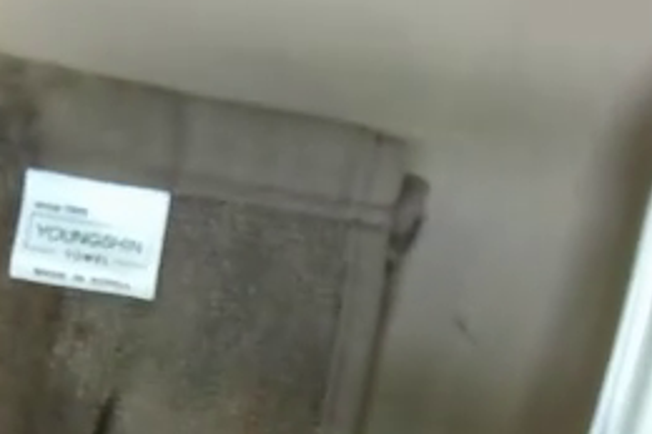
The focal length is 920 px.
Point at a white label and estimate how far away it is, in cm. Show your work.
Pixel: (89, 234)
Opposite edges: (19, 222), (162, 246)
Size in pixels = sqrt((162 - 19)^2 + (246 - 222)^2) = 145 px
Physical size ≈ 3.1 cm
Depth = focal length * physical size / size in pixels = 920 * 3.1 / 145 = 19.7 cm
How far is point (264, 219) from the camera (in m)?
0.182
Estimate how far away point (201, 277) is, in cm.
18.5
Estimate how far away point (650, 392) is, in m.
0.179
